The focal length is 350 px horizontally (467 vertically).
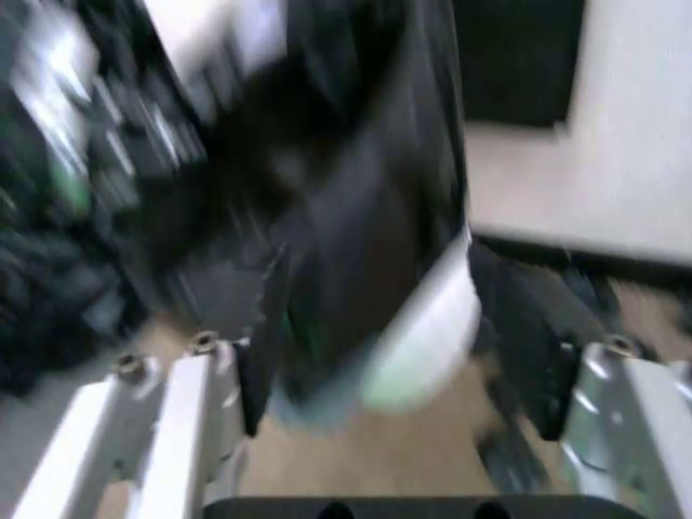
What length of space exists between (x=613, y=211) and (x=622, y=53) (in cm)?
16.3

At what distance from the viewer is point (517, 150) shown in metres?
0.49

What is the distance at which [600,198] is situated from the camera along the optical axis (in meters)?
0.47

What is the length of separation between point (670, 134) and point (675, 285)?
18.4 centimetres

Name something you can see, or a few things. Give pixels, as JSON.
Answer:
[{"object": "trash bin", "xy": [433, 334]}, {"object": "bag", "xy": [357, 216]}]

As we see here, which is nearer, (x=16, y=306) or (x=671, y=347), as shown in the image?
(x=671, y=347)

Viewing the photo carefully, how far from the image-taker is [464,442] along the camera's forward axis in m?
0.49

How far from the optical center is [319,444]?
1.719 ft

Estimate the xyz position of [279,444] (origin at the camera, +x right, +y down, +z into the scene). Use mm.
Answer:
(-94, 213, 544)

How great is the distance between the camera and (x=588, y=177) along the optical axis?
0.46 metres

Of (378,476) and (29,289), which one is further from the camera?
(29,289)

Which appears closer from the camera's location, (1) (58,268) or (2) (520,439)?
(2) (520,439)

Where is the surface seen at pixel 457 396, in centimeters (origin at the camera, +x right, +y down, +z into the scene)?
(17.8, 15.1, 52.6)

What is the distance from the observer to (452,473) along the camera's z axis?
0.47m

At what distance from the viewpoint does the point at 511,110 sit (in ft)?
1.41

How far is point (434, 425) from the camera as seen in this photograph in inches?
20.04

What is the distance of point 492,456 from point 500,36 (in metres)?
0.39

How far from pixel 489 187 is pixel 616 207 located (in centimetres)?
16.4
